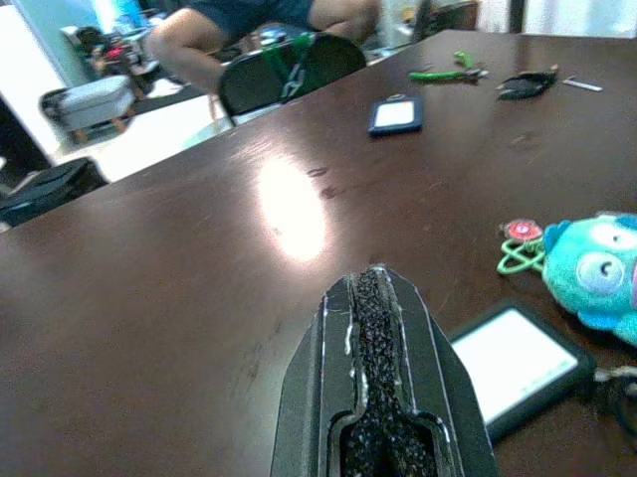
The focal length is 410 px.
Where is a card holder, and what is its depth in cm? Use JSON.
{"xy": [513, 359], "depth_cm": 21.3}
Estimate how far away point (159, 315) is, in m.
0.334
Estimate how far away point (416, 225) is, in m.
0.341
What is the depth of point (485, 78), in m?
0.574
